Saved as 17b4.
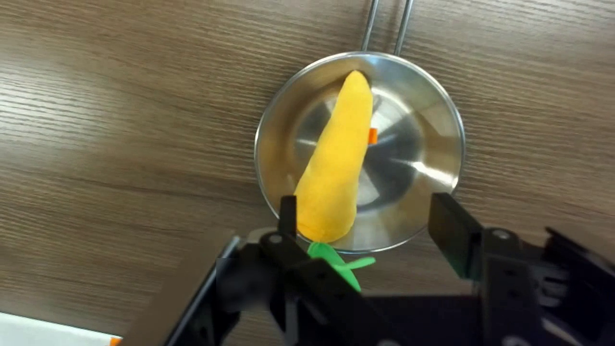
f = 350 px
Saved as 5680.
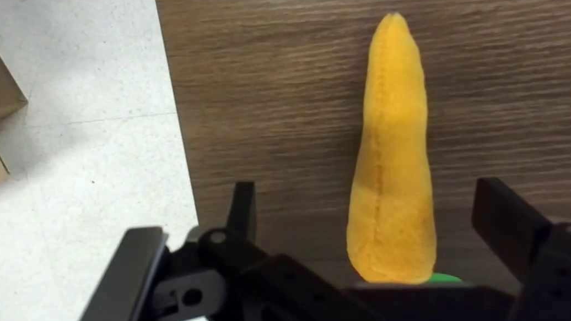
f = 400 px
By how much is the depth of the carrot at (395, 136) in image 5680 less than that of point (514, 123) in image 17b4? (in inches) 3.7 inches
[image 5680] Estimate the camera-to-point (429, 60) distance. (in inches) 7.0 inches
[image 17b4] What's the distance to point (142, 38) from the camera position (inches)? 9.7 inches
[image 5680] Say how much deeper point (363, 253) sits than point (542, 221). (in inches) 1.5 inches
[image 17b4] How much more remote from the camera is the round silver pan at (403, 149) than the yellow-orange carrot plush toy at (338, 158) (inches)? 2.0 inches
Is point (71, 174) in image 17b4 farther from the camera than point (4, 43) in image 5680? nope
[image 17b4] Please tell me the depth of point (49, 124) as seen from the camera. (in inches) 10.7 inches
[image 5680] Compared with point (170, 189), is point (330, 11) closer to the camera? yep
